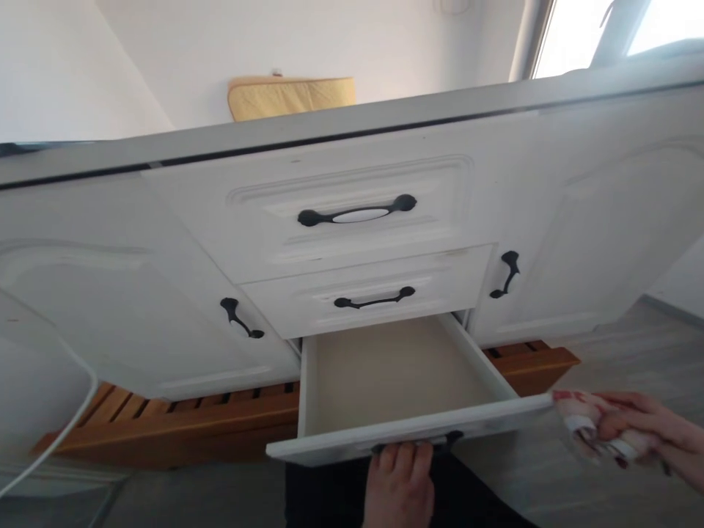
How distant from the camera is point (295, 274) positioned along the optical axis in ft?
1.09

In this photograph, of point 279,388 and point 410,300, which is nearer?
point 410,300

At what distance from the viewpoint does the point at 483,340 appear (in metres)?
0.59

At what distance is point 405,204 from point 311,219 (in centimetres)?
11.0

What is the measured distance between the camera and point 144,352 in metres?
0.45

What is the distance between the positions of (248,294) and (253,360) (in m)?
0.26

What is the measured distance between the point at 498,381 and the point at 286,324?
1.328 feet

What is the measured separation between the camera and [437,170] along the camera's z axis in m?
0.24

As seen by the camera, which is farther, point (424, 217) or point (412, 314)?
point (412, 314)

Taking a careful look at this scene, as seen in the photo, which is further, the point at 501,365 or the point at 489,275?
the point at 501,365

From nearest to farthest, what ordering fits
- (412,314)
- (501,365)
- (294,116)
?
(294,116) < (412,314) < (501,365)

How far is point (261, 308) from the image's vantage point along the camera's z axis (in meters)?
0.39

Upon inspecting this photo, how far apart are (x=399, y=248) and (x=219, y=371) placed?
1.761 ft

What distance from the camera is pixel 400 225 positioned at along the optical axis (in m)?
0.28

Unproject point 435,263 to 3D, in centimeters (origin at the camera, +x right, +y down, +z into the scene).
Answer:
(13.0, -0.2, 35.7)

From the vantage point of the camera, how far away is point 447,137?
21.9 cm

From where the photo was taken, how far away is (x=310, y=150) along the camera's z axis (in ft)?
0.70

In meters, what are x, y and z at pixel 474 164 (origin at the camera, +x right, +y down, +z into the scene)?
(0.132, -0.144, 0.243)

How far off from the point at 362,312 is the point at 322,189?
11.72 inches

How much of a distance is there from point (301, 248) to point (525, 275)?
1.369 ft

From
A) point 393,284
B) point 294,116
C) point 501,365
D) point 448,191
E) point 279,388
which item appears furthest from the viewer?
point 279,388

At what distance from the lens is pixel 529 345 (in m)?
0.66

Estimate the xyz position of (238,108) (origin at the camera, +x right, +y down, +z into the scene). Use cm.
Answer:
(-83.4, -151.9, 164.6)
